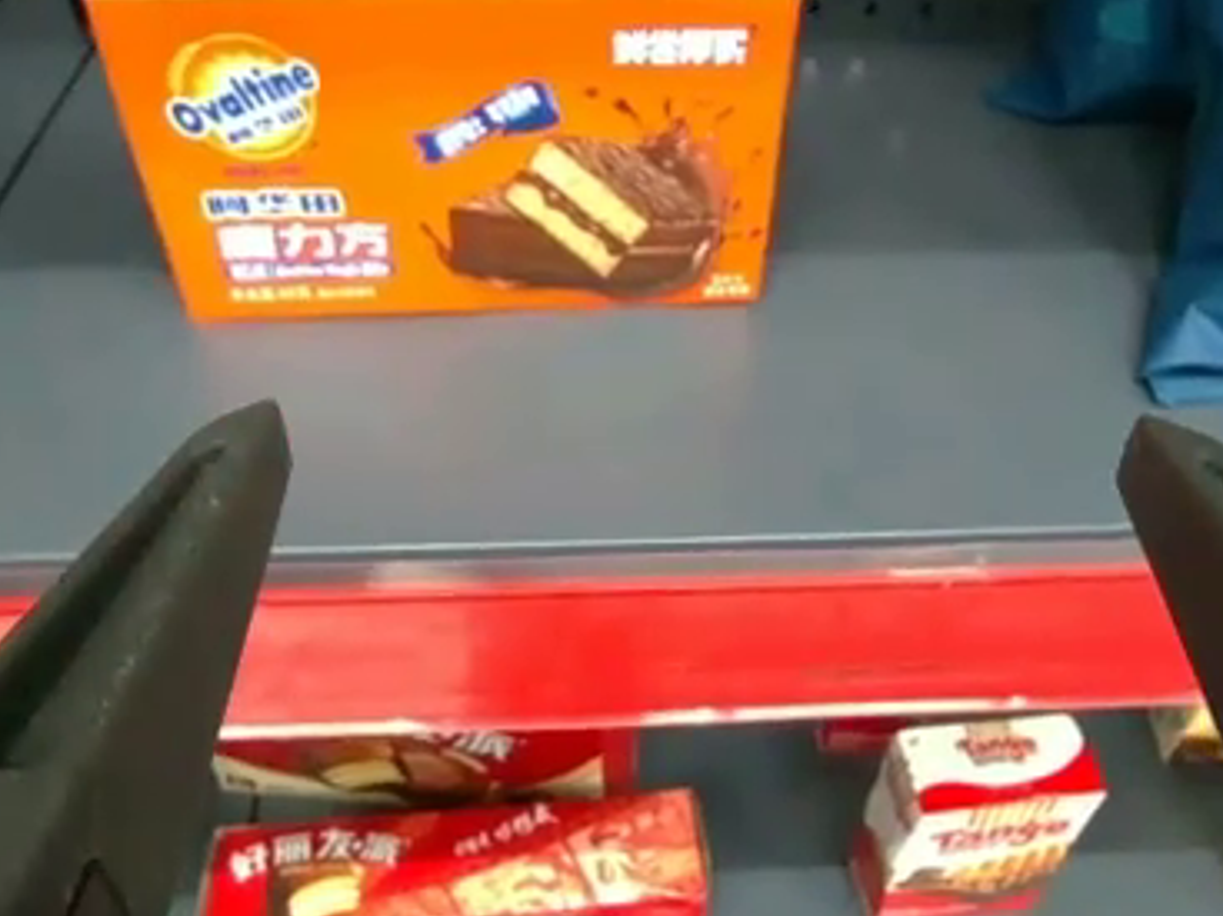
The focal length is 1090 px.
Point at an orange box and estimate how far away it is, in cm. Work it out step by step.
Pixel: (451, 121)
Endpoints: (125, 123), (782, 120)
Size in the image = √((782 - 125)² + (123 - 120)²) = 657 px
Physical size ≈ 17.2 cm
Distance = focal length × physical size / size in the image = 1090 × 17.2 / 657 = 28.5 cm
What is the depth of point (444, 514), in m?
0.274
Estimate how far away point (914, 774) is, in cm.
53.9
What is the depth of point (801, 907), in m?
0.600
